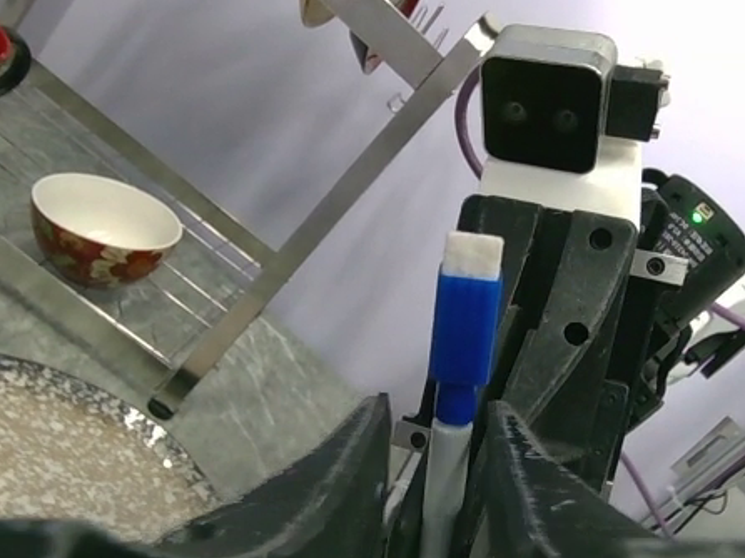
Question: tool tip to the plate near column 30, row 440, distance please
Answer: 395 mm

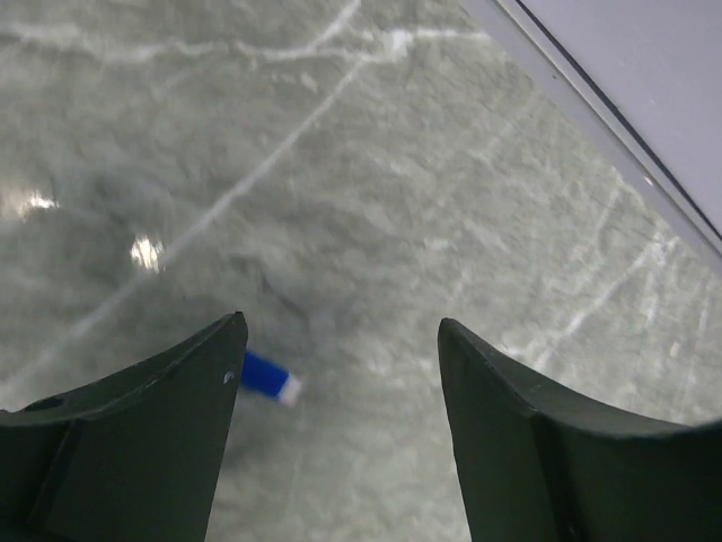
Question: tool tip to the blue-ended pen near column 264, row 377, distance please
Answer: 56 mm

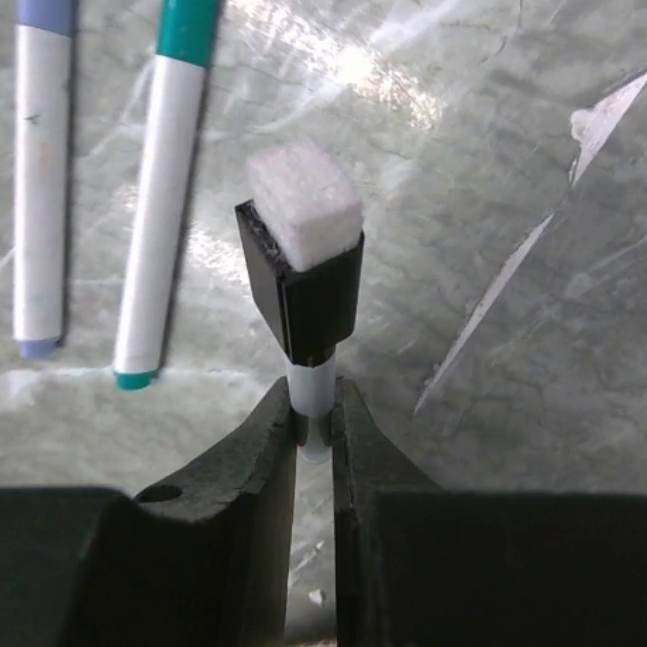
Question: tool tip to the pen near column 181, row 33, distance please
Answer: 96 mm

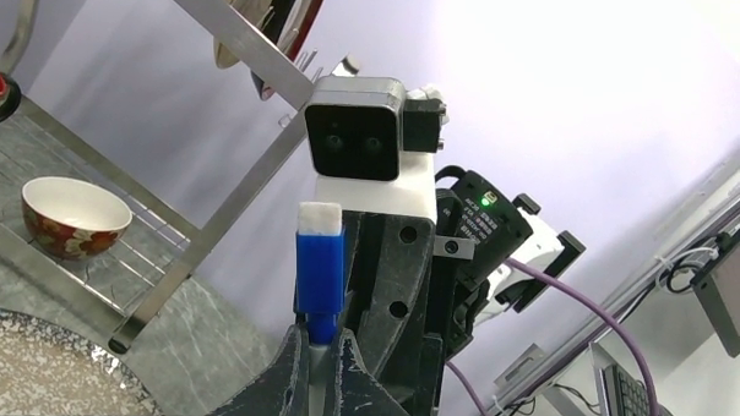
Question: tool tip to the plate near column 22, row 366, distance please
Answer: 406 mm

